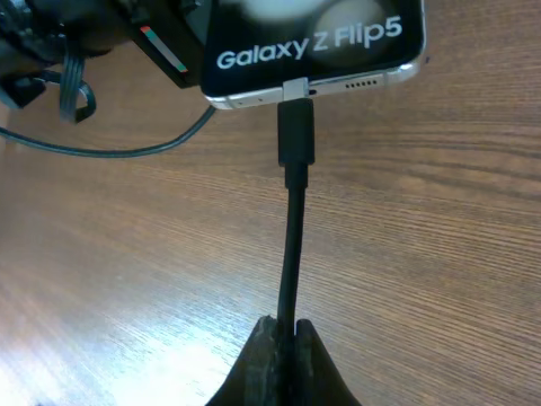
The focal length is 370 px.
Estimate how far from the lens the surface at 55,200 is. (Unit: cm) 52.6cm.
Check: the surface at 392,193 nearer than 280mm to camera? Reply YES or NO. YES.
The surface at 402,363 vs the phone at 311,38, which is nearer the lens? The phone at 311,38.
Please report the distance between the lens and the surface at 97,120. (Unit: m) 0.489m.
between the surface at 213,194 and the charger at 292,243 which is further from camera The surface at 213,194.
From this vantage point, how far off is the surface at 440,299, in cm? 19.7cm.
